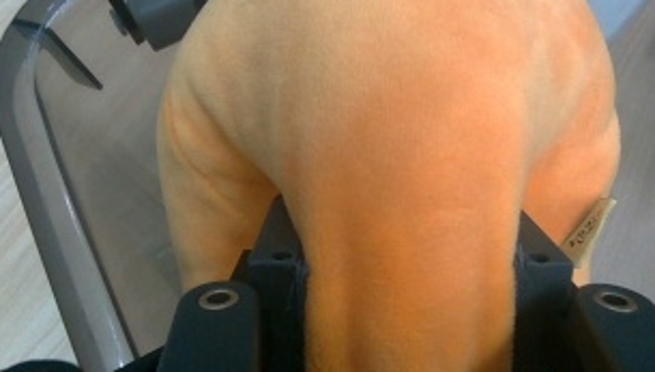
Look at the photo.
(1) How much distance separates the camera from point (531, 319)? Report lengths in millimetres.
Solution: 76 mm
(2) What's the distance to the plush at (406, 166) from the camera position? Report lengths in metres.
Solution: 0.073 m
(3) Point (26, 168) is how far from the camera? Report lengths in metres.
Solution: 0.101 m
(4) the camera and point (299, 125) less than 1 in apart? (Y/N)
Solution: N
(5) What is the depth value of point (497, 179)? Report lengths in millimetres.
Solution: 73 mm
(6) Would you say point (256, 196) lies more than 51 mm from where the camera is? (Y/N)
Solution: Y
